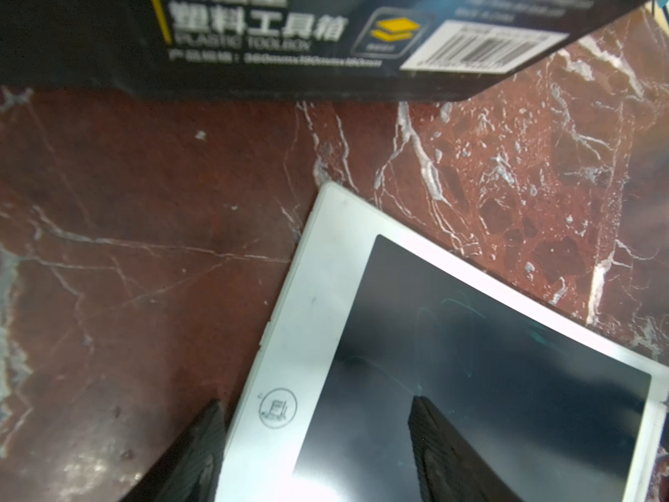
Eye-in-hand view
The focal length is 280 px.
How far to go forward till I'm level with the white-framed tablet?
[A] 3.6cm
[B] 1.7cm
[C] 7.8cm

A

To grab the white-framed tablet, do I steer left or right?
[A] right
[B] left

A

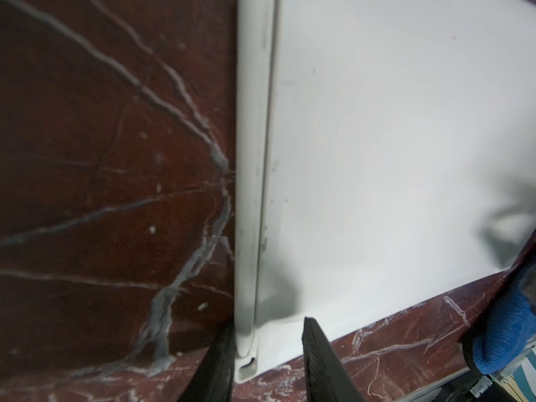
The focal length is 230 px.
How far to go forward till I'm level with the blue cloth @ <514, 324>?
[A] 16.4cm
[B] 7.8cm

B

To grab the blue cloth, do I steer left or right?
[A] left
[B] right

B

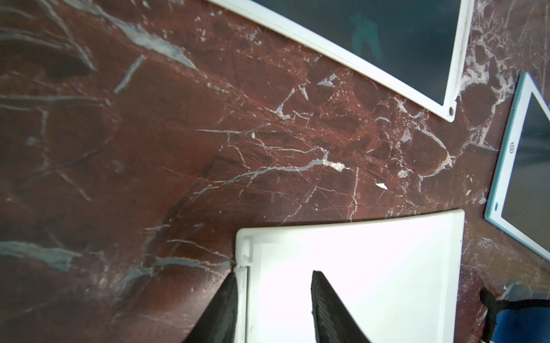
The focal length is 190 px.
How far to go forward till I'm level with the white tablet @ <402, 41>?
[A] 12.2cm
[B] 21.6cm

A

To grab the white tablet @ <402, 41>, do I steer left or right?
[A] left
[B] right

B

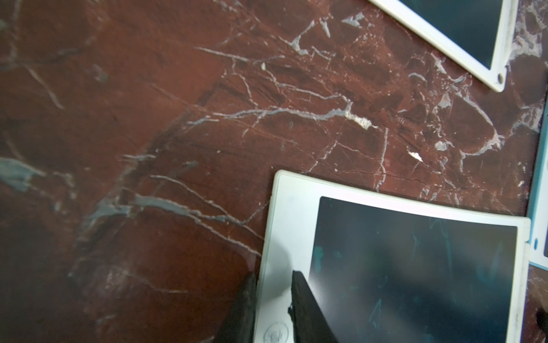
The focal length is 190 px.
How far to go forward till I'm level with the white tablet @ <413, 270>?
[A] 1.2cm
[B] 2.5cm
[C] 0.6cm

B

To grab the white tablet @ <413, 270>, do I steer left or right?
[A] right
[B] left

A

